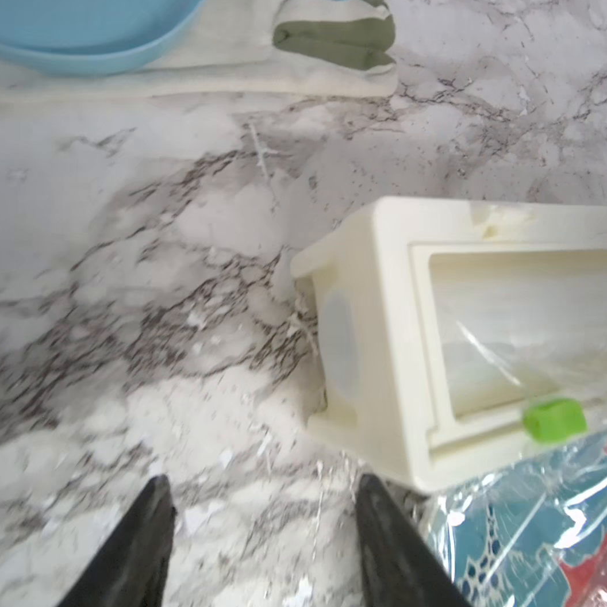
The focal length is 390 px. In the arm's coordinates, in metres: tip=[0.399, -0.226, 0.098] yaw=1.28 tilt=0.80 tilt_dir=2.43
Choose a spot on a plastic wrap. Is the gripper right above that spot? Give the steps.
Plastic wrap: at (584, 526)
Where the gripper would land: (186, 440)
Gap right in the image ≈ 0.237 m
Gap up in the image ≈ -0.057 m
Image right, in the arm's axes = (cos(yaw), sin(yaw)) = (cos(1.28), sin(1.28)) = (0.287, 0.958)
Image up, in the arm's axes = (-sin(yaw), cos(yaw)) = (-0.958, 0.287)
Move = gap right × image right + gap up × image up = 0.237 × (0.287, 0.958) + (-0.057) × (-0.958, 0.287) = (0.123, 0.211) m
Target = tip + move = (0.399, -0.226) + (0.123, 0.211) = (0.522, -0.015) m
Distance to move = √(0.123² + 0.211²) = 0.244 m
Lined up (within 0.02 m)? 0.244 ≥ 0.02, so no
